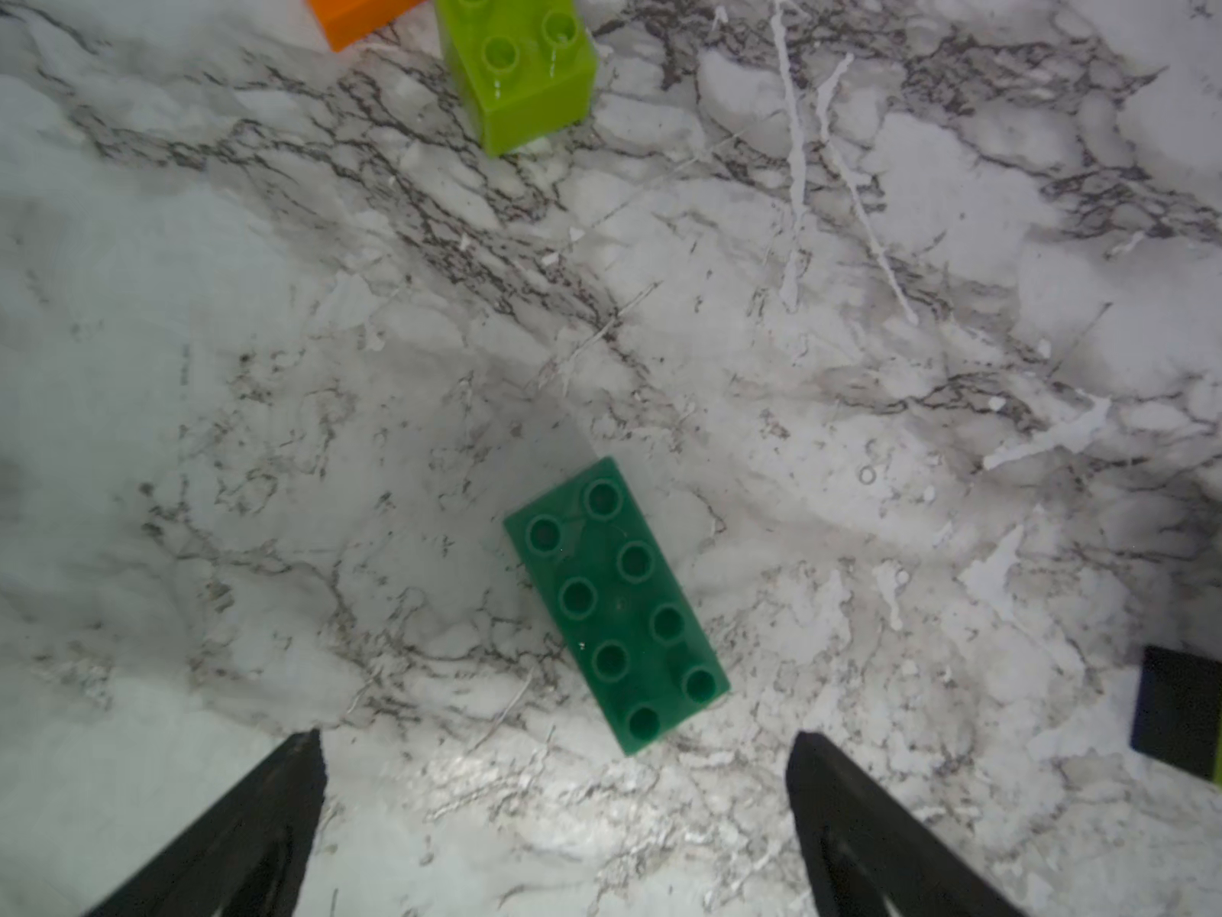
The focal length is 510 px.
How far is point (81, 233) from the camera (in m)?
0.132
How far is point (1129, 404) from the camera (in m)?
0.159
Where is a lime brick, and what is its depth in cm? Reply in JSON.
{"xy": [521, 71], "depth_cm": 12.4}
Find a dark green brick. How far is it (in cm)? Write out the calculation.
Position in the image: (616, 608)
Endpoints: (554, 487), (680, 723)
Span in the image = √((680 - 554)² + (723 - 487)²) = 268 px
Physical span ≈ 6.2 cm
Distance from the camera = focal length × physical span / span in the image = 510 × 6.2 / 268 = 11.8 cm
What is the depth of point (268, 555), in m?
0.135
